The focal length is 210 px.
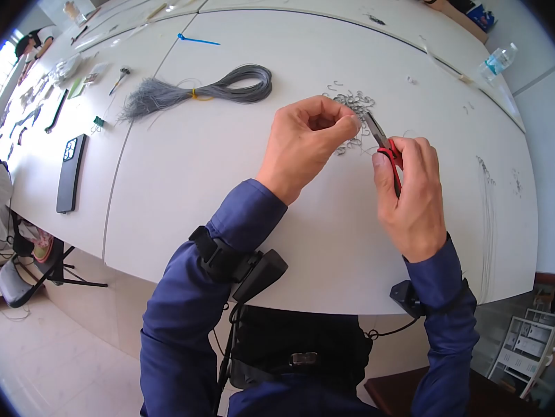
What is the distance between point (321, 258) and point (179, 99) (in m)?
0.32

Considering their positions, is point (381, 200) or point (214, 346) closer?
point (381, 200)

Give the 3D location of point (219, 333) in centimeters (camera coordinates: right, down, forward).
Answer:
(-20.8, 43.9, 63.8)

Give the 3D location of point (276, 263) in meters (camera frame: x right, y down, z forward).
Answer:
(-0.001, 0.058, 0.222)

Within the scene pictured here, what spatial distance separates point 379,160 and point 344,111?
6.2cm

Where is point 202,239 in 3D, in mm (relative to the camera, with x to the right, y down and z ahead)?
(-77, 31, 206)

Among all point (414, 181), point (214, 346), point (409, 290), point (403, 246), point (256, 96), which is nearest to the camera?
point (414, 181)

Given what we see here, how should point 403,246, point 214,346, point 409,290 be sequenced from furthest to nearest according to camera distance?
point 214,346
point 409,290
point 403,246

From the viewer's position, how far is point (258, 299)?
25.9 centimetres

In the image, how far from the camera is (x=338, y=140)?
0.18 meters

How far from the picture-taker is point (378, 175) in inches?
7.75

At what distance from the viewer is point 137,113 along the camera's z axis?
28.8cm

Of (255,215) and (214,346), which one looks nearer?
(255,215)

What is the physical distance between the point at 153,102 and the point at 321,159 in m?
0.31

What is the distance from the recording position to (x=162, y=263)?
26.6 centimetres

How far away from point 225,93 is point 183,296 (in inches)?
11.15

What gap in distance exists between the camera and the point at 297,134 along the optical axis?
19.1 centimetres

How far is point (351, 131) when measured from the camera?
18.0 cm

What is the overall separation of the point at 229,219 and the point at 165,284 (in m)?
0.11

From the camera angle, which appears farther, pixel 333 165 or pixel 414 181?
pixel 333 165

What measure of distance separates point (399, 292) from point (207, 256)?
0.24m

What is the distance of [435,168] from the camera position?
0.17 metres

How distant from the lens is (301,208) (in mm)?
261
